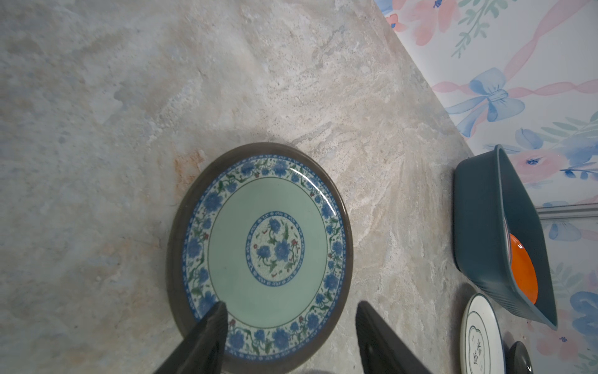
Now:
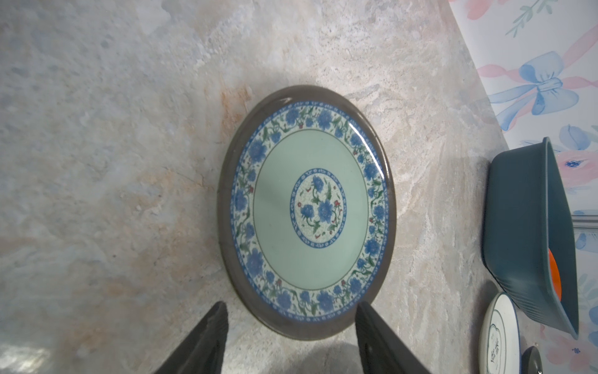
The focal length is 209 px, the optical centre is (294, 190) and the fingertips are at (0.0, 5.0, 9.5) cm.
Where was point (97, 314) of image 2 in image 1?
out of view
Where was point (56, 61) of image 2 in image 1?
[16, 163]
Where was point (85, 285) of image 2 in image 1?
[49, 358]
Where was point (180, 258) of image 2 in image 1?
[140, 317]
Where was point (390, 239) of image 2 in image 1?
[348, 273]
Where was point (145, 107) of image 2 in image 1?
[101, 187]
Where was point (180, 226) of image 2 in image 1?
[139, 287]
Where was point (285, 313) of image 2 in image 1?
[236, 353]
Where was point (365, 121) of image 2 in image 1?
[318, 167]
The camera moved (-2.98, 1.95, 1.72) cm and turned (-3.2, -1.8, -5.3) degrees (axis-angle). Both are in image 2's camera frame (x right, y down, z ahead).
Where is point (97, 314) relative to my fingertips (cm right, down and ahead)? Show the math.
Match in image 1: out of view, so can't triangulate
Depth by eye ≈ 8.6 cm
Right of the camera ≈ -8.1 cm
Down from the camera ≈ 4.8 cm
Offset = (right, down, depth) - fingertips = (-8.1, 4.8, 8.6) - (0.0, 5.0, 9.5) = (-8.1, -0.2, -0.9) cm
Between the fingers? no
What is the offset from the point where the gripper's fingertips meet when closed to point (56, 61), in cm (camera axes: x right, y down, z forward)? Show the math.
Match in image 1: (16, 163)
Lens distortion: small, but non-square pixels can throw off triangulation
Depth by eye ≈ 8.5 cm
Right of the camera ≈ -9.6 cm
Down from the camera ≈ -4.9 cm
Offset = (right, down, depth) - fingertips = (-9.6, -4.9, 8.5) - (0.0, 5.0, 9.5) = (-9.6, -9.9, -1.0) cm
Between the fingers? no
